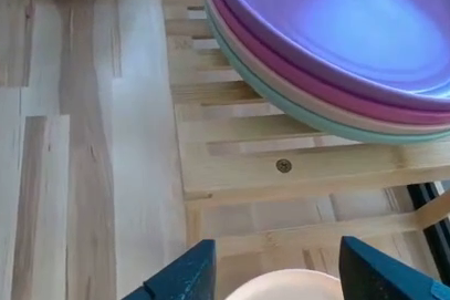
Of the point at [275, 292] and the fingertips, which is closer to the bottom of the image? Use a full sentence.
The point at [275, 292] is nearer the bottom of the image than the fingertips.
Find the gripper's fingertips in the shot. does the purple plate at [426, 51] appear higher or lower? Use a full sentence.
The purple plate at [426, 51] is higher in the shot.
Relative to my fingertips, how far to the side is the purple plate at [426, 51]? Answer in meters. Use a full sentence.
In the left-right direction, the purple plate at [426, 51] is displaced from the claw by 0.092 m right.
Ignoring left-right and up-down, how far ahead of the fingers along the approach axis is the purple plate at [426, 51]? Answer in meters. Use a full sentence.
The remaining forward travel before the fingers are even with the purple plate at [426, 51] is 0.121 m.
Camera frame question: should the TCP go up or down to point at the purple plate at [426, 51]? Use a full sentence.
For the fingers to point right at the purple plate at [426, 51], the wrist-cam view says move up.
